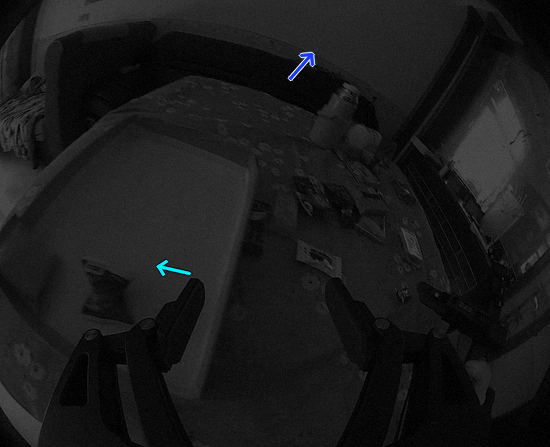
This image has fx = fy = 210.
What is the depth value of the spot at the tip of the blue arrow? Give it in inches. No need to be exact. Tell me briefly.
48 inches.

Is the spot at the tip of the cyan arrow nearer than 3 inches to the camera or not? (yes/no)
No

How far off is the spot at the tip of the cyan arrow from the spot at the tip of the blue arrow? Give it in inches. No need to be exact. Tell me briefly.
roughly 71 inches

